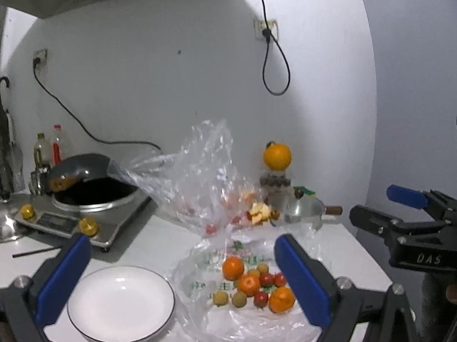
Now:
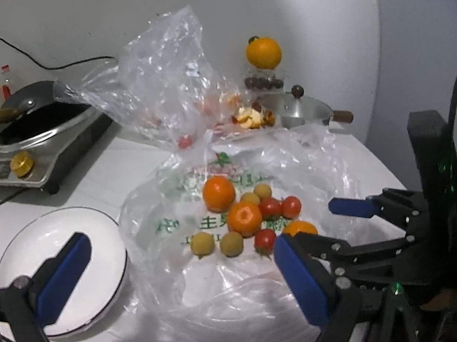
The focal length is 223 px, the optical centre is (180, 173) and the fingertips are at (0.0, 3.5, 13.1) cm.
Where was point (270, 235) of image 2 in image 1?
[265, 296]
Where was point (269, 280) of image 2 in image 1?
[262, 320]
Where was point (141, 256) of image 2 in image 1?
[187, 299]
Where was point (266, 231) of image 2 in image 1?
[262, 293]
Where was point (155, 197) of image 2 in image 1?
[192, 266]
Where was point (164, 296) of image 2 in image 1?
[198, 324]
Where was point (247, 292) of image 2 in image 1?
[248, 326]
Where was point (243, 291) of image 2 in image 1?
[246, 326]
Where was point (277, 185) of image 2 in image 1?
[273, 264]
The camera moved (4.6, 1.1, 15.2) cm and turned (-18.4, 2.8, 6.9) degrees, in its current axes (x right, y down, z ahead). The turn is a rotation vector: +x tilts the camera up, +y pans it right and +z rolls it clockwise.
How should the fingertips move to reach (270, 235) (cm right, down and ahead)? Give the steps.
In image 1: (265, 296)
Lens distortion: too large to triangulate
Depth by eye: about 21.9 cm
Right of the camera: about 9.6 cm
Down from the camera: about 6.7 cm
Offset = (right, down, depth) - fingertips = (9.6, 6.7, 21.9) - (0.0, 3.5, 13.1) = (9.6, 3.2, 8.8) cm
Between the fingers? no
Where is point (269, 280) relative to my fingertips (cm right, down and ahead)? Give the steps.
In image 1: (262, 320)
Lens distortion: too large to triangulate
Depth by eye: about 19.4 cm
Right of the camera: about 9.0 cm
Down from the camera: about 10.9 cm
Offset = (right, down, depth) - fingertips = (9.0, 10.9, 19.4) - (0.0, 3.5, 13.1) = (9.0, 7.4, 6.3) cm
Between the fingers? no
